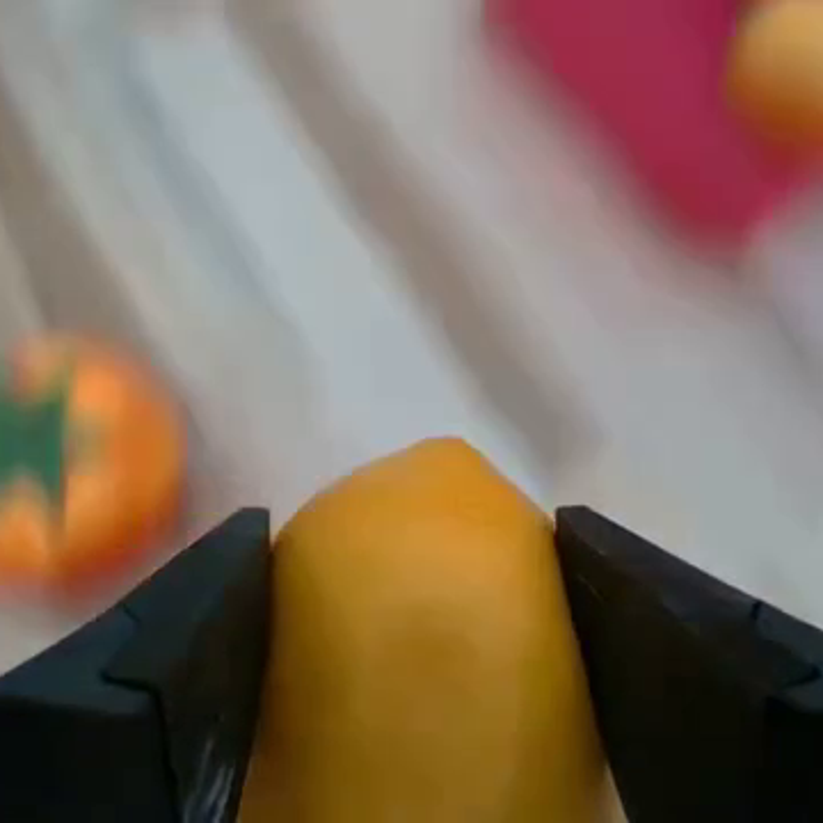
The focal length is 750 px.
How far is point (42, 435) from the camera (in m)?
0.220
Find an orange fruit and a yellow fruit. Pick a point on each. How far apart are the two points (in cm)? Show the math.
Orange fruit: pixel (51, 453), depth ≈ 21.9 cm
Yellow fruit: pixel (428, 712), depth ≈ 8.1 cm
Gap in the image plane ≈ 9.9 cm
Depth gap = 21.9 − 8.1 = 13.8 cm
Straight-line distance = √(gap in the image plane² + depth gap²) = √(9.9² + 13.8²) = 17.0 cm
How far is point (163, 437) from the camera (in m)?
0.242
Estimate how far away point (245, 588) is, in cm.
8.8
